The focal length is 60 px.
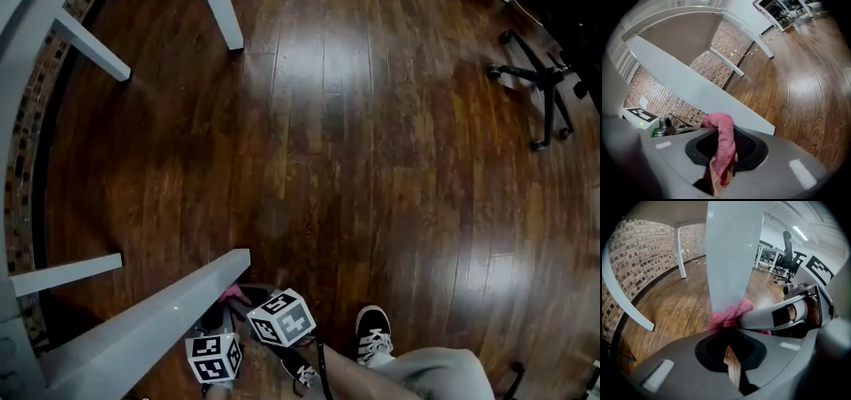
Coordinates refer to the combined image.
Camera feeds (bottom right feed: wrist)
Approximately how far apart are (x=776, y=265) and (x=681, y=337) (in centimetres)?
305.1

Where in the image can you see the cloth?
(730,315)

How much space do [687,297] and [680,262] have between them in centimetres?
52.1

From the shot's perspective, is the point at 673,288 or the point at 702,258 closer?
the point at 673,288

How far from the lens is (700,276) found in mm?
789

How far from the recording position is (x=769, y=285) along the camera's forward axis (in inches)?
31.27

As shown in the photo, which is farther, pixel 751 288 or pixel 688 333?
pixel 751 288

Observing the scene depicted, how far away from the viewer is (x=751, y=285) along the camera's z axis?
0.72 metres

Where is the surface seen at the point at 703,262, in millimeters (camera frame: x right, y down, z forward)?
(-724, -1085, 1520)

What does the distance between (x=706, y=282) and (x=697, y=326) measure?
0.51 metres

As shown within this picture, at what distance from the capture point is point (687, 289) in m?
0.55

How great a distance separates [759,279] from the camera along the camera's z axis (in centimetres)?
91.6

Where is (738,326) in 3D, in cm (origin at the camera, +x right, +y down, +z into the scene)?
(1.8, 4.8, 9.4)

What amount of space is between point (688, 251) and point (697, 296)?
5.884 feet

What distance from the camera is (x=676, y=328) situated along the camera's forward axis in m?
0.27

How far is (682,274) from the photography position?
66.8cm

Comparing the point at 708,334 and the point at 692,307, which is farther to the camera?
the point at 692,307

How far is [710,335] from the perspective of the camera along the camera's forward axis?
73 millimetres
